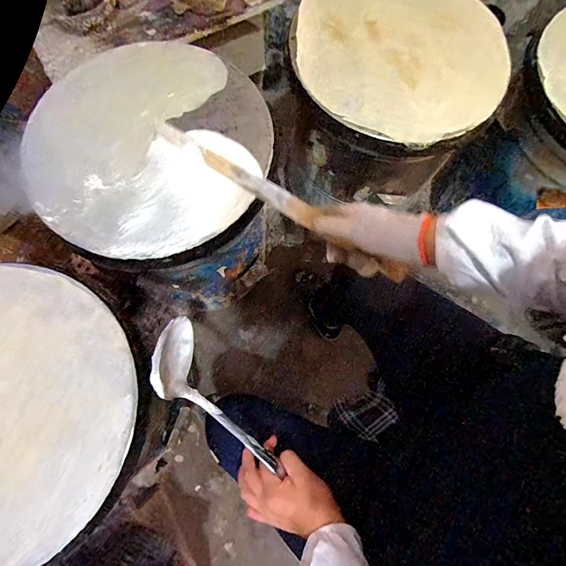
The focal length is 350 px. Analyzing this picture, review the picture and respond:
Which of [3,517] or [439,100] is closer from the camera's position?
[3,517]

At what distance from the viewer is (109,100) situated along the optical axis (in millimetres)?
577

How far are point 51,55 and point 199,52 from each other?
1.121ft

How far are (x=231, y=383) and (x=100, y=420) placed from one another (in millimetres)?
714

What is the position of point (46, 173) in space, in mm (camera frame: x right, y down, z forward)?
(-366, -169, 539)

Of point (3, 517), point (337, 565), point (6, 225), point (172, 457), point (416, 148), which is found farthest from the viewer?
point (172, 457)

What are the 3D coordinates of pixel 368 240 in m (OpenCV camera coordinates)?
(0.106, -0.052, 0.428)

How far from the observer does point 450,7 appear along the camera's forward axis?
0.621 m

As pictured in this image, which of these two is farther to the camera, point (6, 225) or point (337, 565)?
point (6, 225)

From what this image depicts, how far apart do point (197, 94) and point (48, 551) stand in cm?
65.7

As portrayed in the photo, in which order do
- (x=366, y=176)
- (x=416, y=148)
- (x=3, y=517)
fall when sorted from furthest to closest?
1. (x=366, y=176)
2. (x=416, y=148)
3. (x=3, y=517)

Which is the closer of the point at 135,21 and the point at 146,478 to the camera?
the point at 135,21

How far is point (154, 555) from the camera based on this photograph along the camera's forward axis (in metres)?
0.725

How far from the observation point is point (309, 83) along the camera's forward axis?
580 millimetres

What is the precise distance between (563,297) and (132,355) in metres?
0.509

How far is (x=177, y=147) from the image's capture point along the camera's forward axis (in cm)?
52.9

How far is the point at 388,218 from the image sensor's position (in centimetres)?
42.4

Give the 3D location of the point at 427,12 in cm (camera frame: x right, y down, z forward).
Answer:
(25.4, -47.7, 61.2)

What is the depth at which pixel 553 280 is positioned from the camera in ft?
1.160

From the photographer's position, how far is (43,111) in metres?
0.555

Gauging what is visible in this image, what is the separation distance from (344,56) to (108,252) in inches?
20.09

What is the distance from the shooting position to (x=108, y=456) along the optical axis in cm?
42.9

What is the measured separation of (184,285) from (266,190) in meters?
0.310
